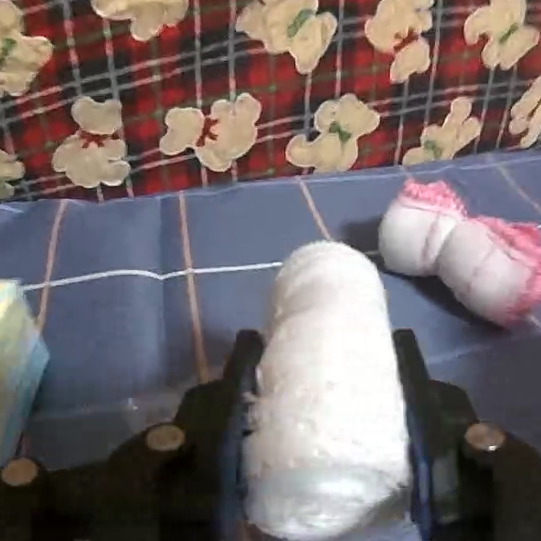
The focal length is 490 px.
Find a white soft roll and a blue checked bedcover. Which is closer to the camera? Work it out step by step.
White soft roll: pixel (327, 445), depth: about 7.5 cm
Blue checked bedcover: pixel (140, 294), depth: about 26.1 cm
Depths: 7.5 < 26.1
Closer to the camera: white soft roll
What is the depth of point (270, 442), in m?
0.078
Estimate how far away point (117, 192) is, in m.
0.357
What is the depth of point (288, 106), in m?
0.365
